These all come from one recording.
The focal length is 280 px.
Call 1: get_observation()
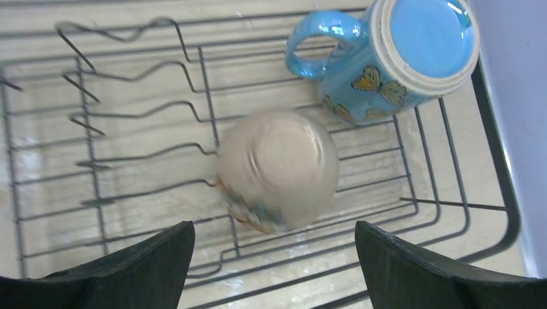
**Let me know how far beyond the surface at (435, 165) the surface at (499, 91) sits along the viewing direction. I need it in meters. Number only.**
0.058

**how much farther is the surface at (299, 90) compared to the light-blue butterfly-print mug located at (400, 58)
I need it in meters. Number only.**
0.127

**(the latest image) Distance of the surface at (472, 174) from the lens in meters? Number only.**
0.342

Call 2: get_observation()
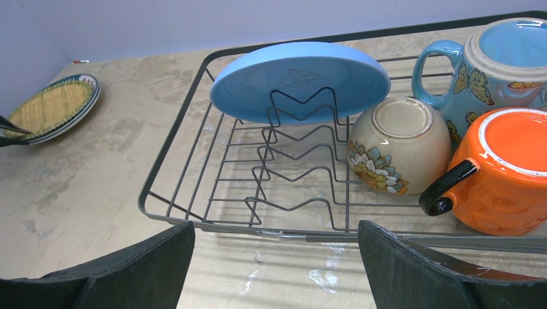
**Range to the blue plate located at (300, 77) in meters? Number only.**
0.321

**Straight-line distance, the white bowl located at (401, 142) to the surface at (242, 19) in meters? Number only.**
0.450

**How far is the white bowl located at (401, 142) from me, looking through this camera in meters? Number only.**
0.274

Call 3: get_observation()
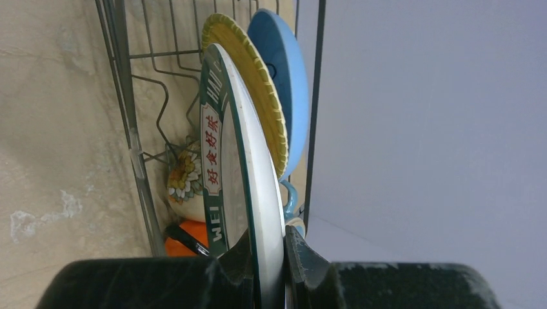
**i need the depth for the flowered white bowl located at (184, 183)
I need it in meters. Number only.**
0.327

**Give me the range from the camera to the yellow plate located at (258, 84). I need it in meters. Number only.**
0.224

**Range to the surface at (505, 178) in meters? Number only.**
0.423

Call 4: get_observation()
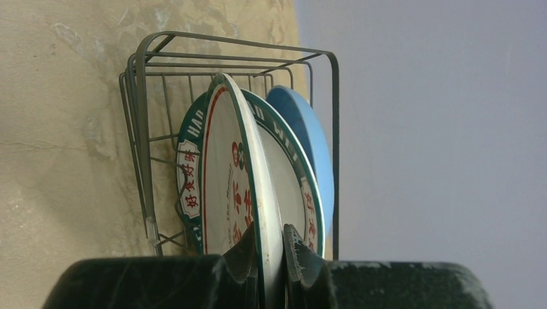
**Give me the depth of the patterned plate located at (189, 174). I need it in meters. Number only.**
0.306

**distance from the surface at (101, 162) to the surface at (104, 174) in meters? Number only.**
0.012

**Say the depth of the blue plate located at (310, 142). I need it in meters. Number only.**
0.240

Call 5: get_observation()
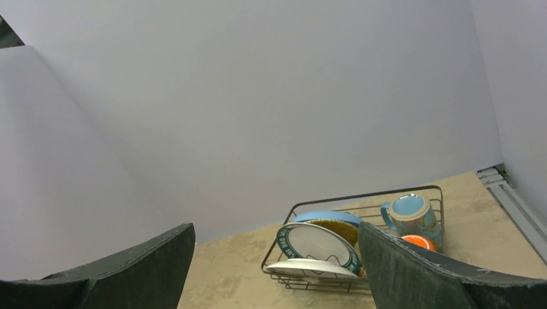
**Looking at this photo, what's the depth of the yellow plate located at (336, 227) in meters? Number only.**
0.629

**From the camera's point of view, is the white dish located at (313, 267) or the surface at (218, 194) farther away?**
surface at (218, 194)

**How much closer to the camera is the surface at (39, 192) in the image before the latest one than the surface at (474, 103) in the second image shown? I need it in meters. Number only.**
0.034

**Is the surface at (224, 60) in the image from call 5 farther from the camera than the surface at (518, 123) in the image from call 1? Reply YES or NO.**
YES

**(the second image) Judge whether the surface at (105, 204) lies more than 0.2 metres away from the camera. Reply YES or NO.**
YES

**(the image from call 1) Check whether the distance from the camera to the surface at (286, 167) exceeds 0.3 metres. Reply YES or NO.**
NO

